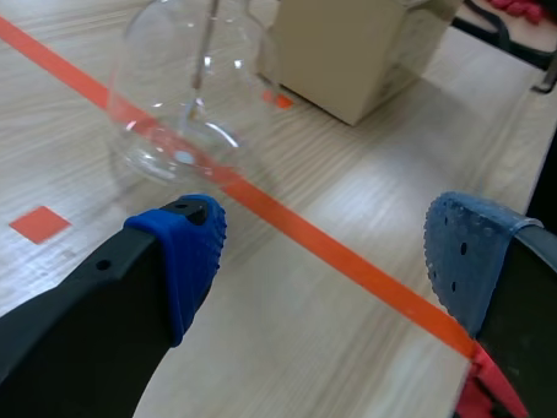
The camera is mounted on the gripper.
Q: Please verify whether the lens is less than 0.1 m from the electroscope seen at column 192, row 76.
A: no
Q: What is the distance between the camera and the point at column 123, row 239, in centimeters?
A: I'd estimate 10.5 cm.
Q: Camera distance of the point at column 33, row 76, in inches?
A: Roughly 12.8 in from the viewpoint.
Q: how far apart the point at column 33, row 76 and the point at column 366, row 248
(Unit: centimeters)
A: Roughly 24.8 cm.
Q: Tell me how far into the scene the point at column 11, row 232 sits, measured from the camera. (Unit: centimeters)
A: Maybe 23.0 cm.
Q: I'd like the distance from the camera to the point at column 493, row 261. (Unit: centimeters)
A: Somewhere near 10.5 cm.
